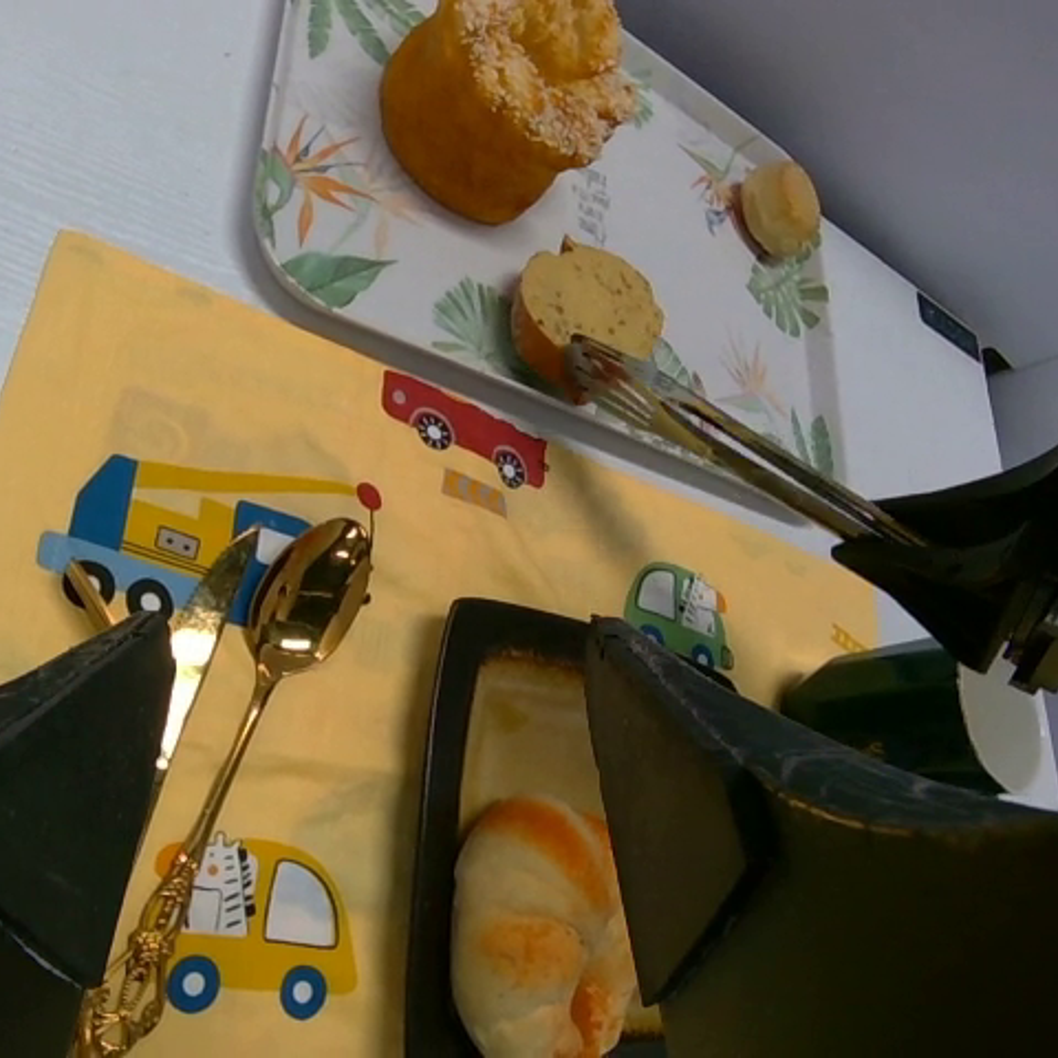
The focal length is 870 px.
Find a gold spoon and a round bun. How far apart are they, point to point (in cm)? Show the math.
Gold spoon: pixel (307, 600), depth ≈ 33.5 cm
Round bun: pixel (503, 93), depth ≈ 39.5 cm
Difference in the image plane ≈ 24.3 cm
Depth difference = 39.5 - 33.5 = 6.0 cm
Straight-line distance = √(difference in the image plane² + depth difference²) = √(24.3² + 6.0²) = 25.0 cm
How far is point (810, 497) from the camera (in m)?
0.378
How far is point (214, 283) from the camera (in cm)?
37.7
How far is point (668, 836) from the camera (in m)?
0.101
